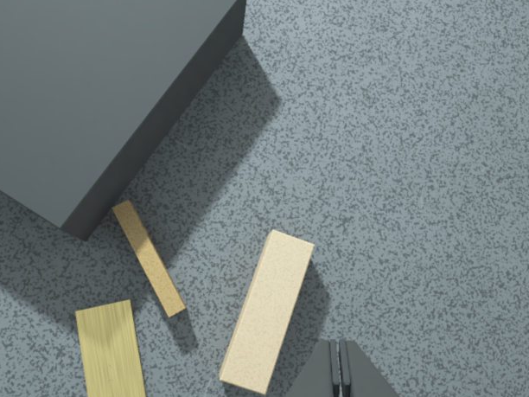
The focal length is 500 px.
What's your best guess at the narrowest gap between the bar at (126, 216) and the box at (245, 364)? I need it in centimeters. 4
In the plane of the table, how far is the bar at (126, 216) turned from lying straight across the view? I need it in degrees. 61
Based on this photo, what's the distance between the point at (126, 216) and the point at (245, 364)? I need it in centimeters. 12
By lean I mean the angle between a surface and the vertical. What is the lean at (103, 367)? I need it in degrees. 90
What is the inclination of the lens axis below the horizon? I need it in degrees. 77
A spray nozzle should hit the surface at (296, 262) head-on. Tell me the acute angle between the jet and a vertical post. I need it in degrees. 0
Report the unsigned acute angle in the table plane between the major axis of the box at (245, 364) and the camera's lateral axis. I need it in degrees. 70
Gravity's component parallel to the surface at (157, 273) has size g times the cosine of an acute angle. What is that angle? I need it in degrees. 90
